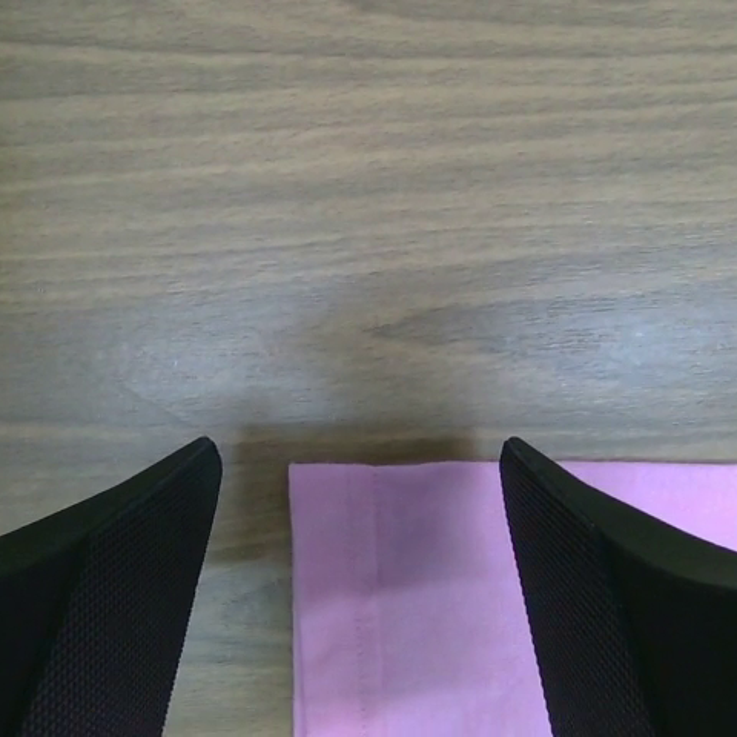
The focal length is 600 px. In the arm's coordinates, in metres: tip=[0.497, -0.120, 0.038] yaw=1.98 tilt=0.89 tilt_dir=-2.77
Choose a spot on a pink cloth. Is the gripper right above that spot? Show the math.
Pink cloth: pixel (413, 644)
Where the gripper would land: (356, 444)
Gap right in the image: about 0.016 m
Gap up in the image: about -0.055 m
Image right, in the arm's axes = (cos(yaw), sin(yaw)) = (cos(1.98), sin(1.98)) = (-0.398, 0.917)
Image up, in the arm's axes = (-sin(yaw), cos(yaw)) = (-0.917, -0.398)
Move = gap right * image right + gap up * image up = 0.016 * (-0.398, 0.917) + (-0.055) * (-0.917, -0.398) = (0.044, 0.037) m
Target = tip + move = (0.497, -0.120) + (0.044, 0.037) = (0.541, -0.083) m
Length of the move = sqrt(0.044^2 + 0.037^2) = 0.057 m
Lined up (within 0.02 m)? 0.057 >= 0.02, so no
